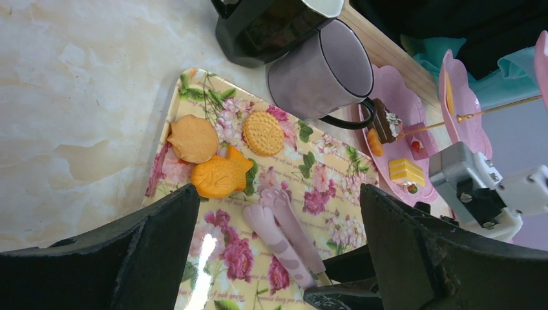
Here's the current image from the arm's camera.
**Question:** Identify the one closer to the camera: the yellow biscuit located at x=263, y=132 or the chocolate slice located at x=387, y=122.
Options: the yellow biscuit | the chocolate slice
**Answer:** the yellow biscuit

**Question:** i wonder if the yellow cake located at x=406, y=172 is wider than 9 cm
Options: Yes | No
**Answer:** No

**Question:** Which has the larger depth value, the yellow cake located at x=406, y=172 or the scalloped orange snack located at x=218, y=177?
Options: the scalloped orange snack | the yellow cake
**Answer:** the yellow cake

